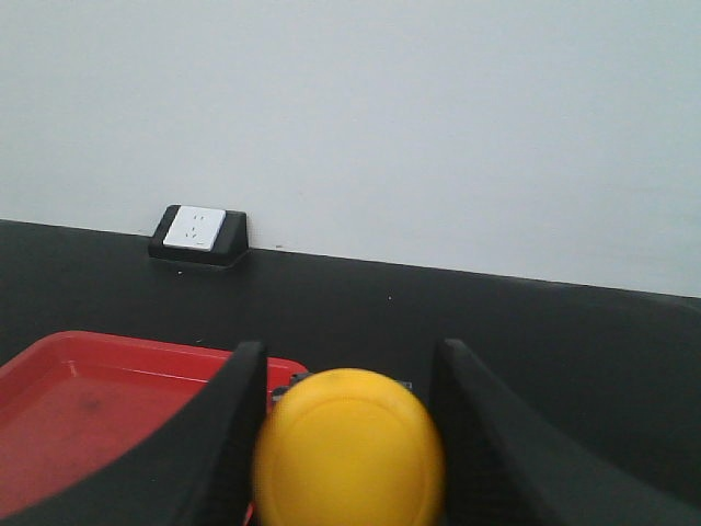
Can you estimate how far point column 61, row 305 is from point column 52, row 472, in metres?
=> 0.344
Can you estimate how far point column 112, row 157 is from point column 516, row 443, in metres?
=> 1.025
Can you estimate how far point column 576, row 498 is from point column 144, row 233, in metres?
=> 1.053
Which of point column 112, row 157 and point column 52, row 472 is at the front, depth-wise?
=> point column 52, row 472
